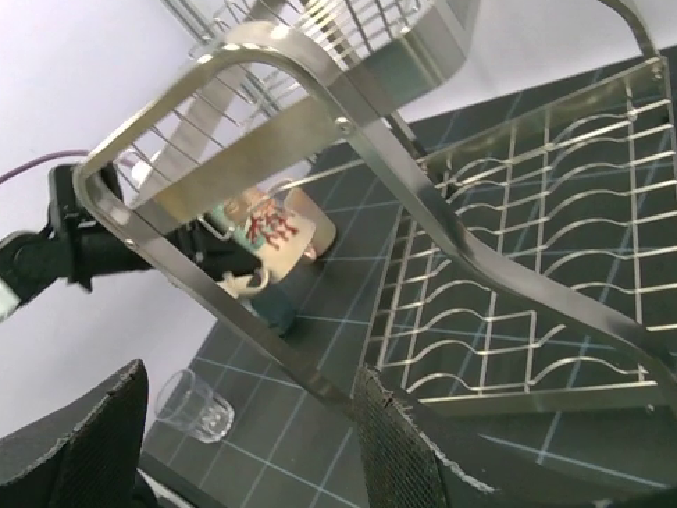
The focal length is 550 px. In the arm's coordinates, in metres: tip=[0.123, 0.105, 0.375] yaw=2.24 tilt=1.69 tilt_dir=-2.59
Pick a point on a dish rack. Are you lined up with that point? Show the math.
Dish rack: at (310, 66)
Where the gripper would land if lowered straight down: below the picture
Offset right in the picture ≈ 0.045 m
Offset up in the picture ≈ 0.141 m
Picture right, in the arm's axes = (cos(yaw), sin(yaw)) = (cos(2.24), sin(2.24)) = (-0.620, 0.784)
Picture up, in the arm's axes = (-sin(yaw), cos(yaw)) = (-0.784, -0.620)
Move = offset right × picture right + offset up × picture up = 0.045 × (-0.620, 0.784) + 0.141 × (-0.784, -0.620) = (-0.138, -0.052) m
Target = tip + move = (0.123, 0.105) + (-0.138, -0.052) = (-0.015, 0.053) m
Distance to move = √((-0.138)² + (-0.052)²) = 0.147 m
Lined up (within 0.02 m)? 0.147 ≥ 0.02, so no
